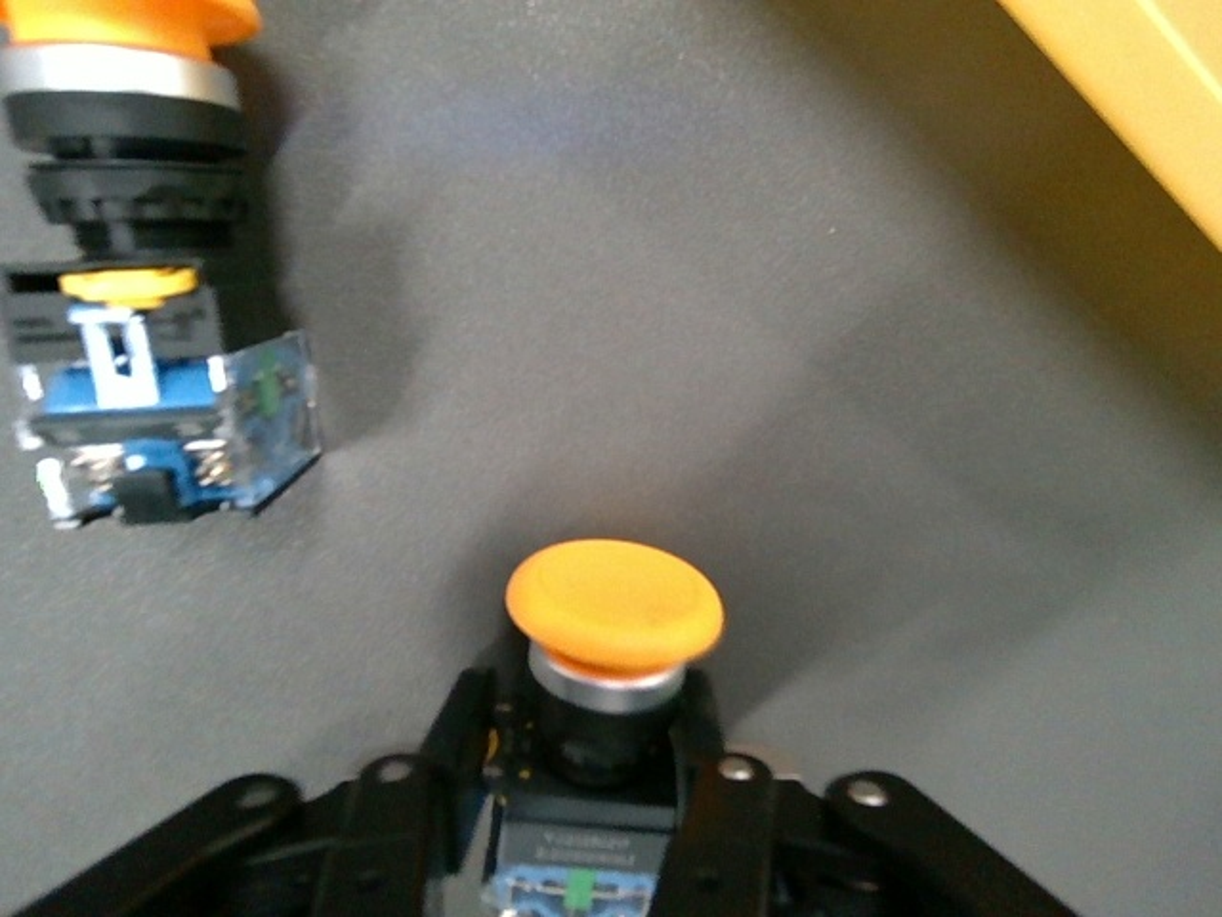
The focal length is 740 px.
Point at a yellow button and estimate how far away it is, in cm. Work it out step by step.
Position in the image: (625, 610)
Endpoints: (508, 607), (722, 607)
Apparent size = 722 − 508 = 214 px
True size ≈ 3.9 cm
Depth = focal length × true size ÷ apparent size = 740 × 3.9 ÷ 214 = 13.5 cm
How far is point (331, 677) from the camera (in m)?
0.155
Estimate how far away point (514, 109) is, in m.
0.130
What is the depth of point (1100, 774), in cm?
17.9
